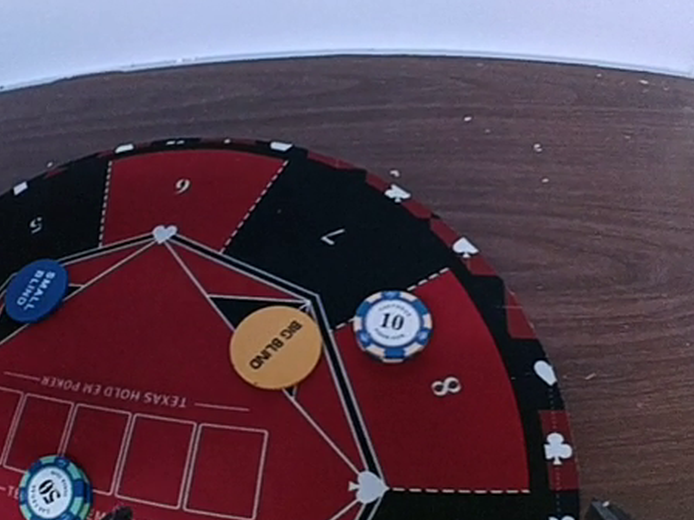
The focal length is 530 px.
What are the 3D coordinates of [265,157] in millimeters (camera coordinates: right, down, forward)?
(-58, -73, 368)

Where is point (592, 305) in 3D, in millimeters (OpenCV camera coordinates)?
(144, 26, 285)

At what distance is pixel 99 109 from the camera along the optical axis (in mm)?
428

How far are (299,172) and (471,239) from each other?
0.408ft

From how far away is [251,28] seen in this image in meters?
0.460

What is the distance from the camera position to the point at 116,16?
0.445 meters

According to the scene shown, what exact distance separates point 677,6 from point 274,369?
497mm

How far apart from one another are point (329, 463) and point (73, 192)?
0.275 meters

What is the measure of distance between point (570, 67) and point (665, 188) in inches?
6.45

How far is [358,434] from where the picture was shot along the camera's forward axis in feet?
0.799

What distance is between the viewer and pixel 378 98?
16.23 inches

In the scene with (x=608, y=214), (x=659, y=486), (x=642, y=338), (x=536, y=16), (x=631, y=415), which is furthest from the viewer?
(x=536, y=16)

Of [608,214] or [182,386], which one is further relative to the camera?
[608,214]

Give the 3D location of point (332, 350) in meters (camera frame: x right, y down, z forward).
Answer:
(-0.008, 0.047, 0.272)

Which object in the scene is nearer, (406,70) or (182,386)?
(182,386)

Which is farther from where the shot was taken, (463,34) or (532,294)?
(463,34)

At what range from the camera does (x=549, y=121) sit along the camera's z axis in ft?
1.282

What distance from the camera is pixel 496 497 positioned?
0.220 m

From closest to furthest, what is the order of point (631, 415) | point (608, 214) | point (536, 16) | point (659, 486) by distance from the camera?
1. point (659, 486)
2. point (631, 415)
3. point (608, 214)
4. point (536, 16)

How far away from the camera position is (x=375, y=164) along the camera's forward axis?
0.362 metres

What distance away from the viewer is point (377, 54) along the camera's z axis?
45.6cm

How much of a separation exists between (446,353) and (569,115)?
0.249 meters

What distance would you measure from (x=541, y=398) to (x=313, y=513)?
0.126m
